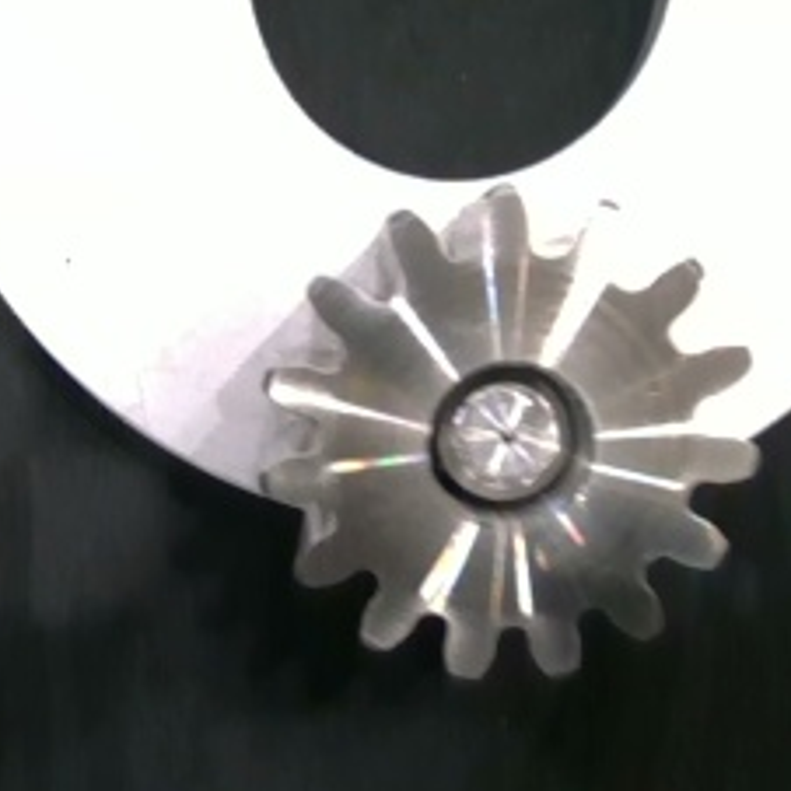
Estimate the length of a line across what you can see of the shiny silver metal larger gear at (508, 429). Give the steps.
Actual size ~ 4.1 cm
Endpoints: (440, 619), (581, 231)
Size in the image = sqrt((581 - 440)**2 + (619 - 231)**2) = 413 px
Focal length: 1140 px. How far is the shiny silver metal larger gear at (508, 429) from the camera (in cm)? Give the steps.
Depth = focal length * actual size / size in the image = 1140 * 4.1 / 413 = 11.3 cm
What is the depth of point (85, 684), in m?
0.158
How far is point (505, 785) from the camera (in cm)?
16.1
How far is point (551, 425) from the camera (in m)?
0.113
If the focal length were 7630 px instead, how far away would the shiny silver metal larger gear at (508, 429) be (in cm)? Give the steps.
Depth = focal length * actual size / size in the image = 7630 * 4.1 / 413 = 75.7 cm
